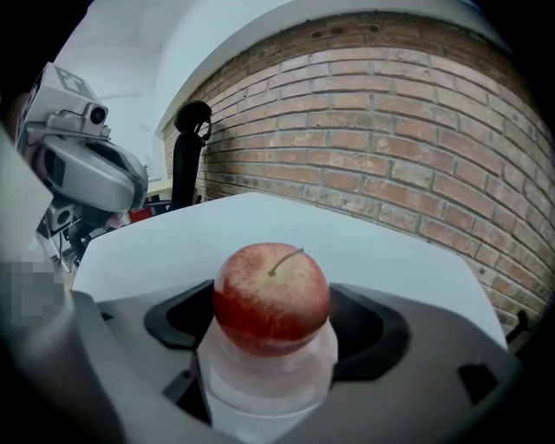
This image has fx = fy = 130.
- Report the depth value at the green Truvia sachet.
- I don't see any green Truvia sachet in this image.
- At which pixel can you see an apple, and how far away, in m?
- 271,297, 0.061 m
